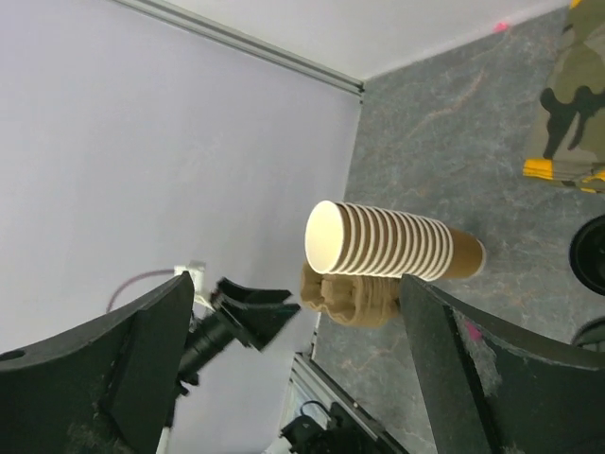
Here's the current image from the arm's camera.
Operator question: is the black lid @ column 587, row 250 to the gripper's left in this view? no
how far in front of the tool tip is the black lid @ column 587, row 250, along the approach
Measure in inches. 6.6 in
